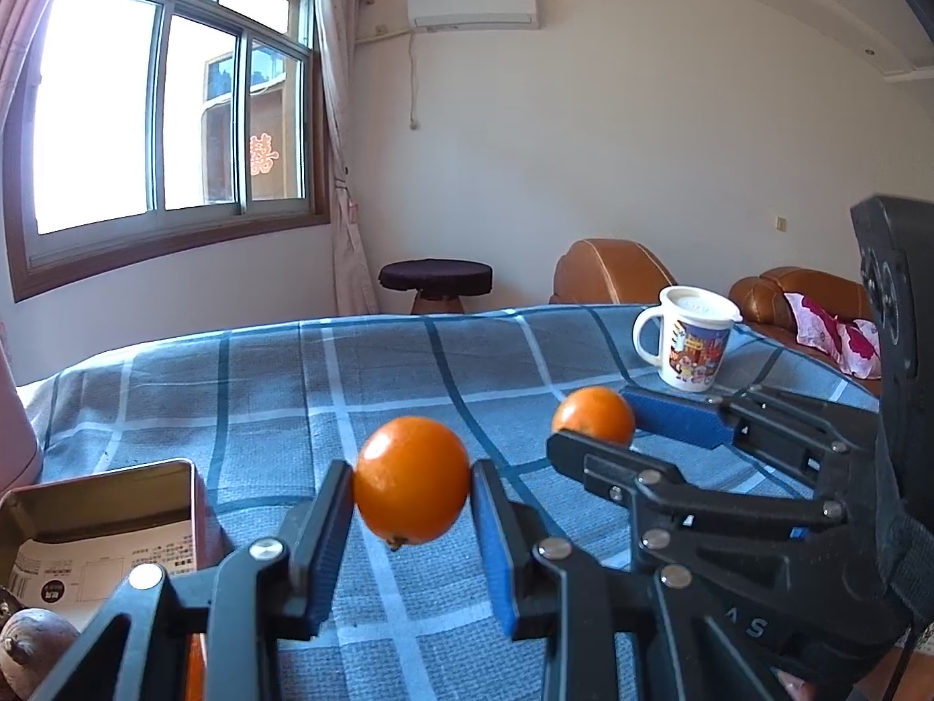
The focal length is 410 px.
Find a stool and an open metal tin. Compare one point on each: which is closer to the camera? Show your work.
Stool: at (437, 285), depth ≈ 204.0 cm
Open metal tin: at (108, 486), depth ≈ 19.2 cm
Compare the depths: 19.2 < 204.0
Closer: open metal tin
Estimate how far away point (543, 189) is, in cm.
218.7
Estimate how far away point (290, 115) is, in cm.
192.0
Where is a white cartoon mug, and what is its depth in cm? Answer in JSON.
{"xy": [692, 338], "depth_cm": 35.9}
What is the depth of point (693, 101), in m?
1.680
